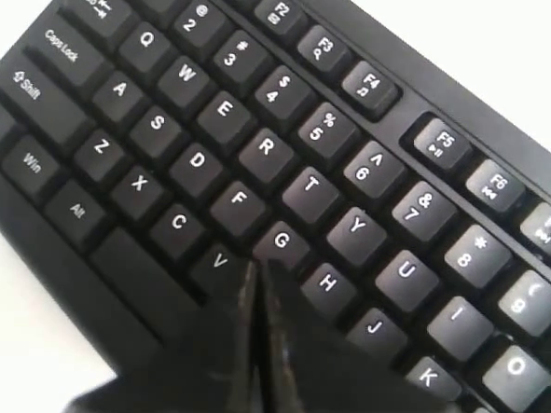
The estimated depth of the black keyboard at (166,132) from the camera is 155 mm.
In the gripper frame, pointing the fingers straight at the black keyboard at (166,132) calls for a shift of 30 mm to the left and 37 mm up.
